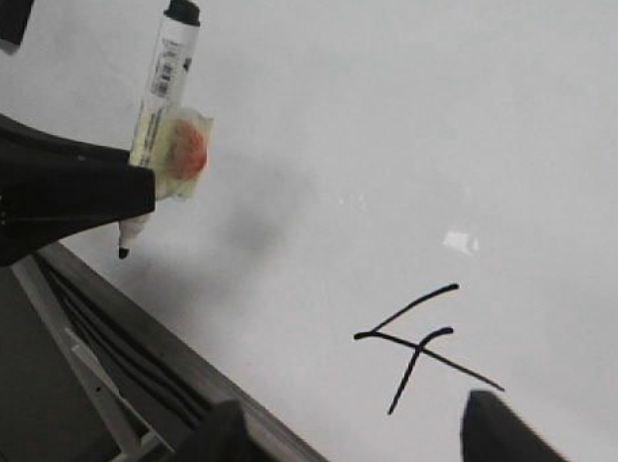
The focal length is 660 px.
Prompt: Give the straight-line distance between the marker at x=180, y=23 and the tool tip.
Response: Approximately 24.1cm.

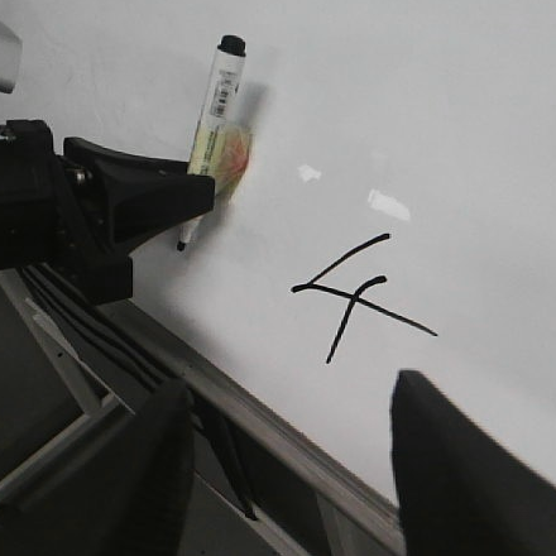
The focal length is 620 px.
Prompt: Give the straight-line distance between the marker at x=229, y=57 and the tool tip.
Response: Approximately 24.2cm.

